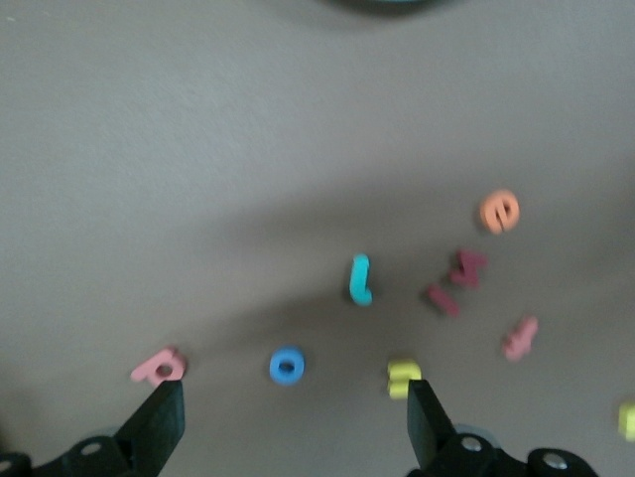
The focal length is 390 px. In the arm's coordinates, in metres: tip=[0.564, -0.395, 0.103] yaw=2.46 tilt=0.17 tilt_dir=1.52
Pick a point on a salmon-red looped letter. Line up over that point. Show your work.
Salmon-red looped letter: at (160, 369)
Where the gripper would land: (290, 296)
Offset right in the image ≈ -0.093 m
Offset up in the image ≈ -0.049 m
Image right, in the arm's axes = (cos(yaw), sin(yaw)) = (cos(2.46), sin(2.46)) = (-0.777, 0.630)
Image up, in the arm's axes = (-sin(yaw), cos(yaw)) = (-0.630, -0.777)
Move = offset right × image right + offset up × image up = -0.093 × (-0.777, 0.630) + (-0.049) × (-0.630, -0.777) = (0.103, -0.021) m
Goal = tip + move = (0.564, -0.395) + (0.103, -0.021) = (0.667, -0.416) m
Distance to move = √(0.103² + (-0.021)²) = 0.105 m
Already lined up (within 0.02 m)? 0.105 ≥ 0.02, so no
